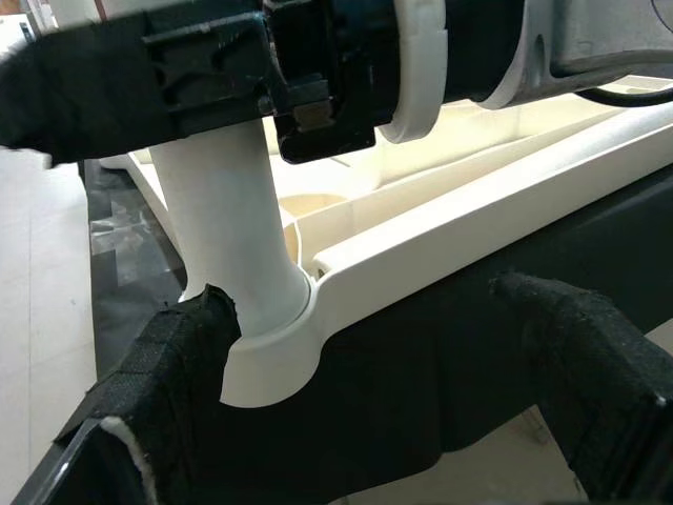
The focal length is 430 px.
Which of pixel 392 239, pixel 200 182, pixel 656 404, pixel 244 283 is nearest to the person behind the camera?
pixel 656 404

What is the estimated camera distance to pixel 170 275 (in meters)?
0.231

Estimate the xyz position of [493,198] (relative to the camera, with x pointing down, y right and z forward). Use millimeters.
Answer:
(-25, 72, 198)

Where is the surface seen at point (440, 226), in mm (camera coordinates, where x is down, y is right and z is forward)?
(-11, 43, 184)

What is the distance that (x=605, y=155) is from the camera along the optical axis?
8.72 inches

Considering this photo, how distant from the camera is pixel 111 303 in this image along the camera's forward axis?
213 mm

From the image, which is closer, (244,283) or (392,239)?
(244,283)

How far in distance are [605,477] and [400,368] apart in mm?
132

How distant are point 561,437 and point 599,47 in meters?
0.102

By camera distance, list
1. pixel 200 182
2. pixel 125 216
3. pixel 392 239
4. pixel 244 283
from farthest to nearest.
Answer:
pixel 125 216
pixel 392 239
pixel 244 283
pixel 200 182

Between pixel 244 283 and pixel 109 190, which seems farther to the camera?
pixel 109 190

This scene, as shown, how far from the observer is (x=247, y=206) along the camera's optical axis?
11.7cm

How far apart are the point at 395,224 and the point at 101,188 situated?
0.903 feet

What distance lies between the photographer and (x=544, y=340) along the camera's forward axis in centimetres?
8.4

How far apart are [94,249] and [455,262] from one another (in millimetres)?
217

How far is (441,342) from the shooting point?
20.4 centimetres

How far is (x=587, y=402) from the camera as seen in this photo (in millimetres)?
71

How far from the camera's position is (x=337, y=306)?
0.169 meters

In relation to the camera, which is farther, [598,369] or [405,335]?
[405,335]

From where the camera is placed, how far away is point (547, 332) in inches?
3.28

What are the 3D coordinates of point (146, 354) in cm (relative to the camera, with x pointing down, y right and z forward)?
(1.7, -3.2, 7.0)

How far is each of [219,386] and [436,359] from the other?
0.137 m

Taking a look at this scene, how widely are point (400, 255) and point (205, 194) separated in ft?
0.306
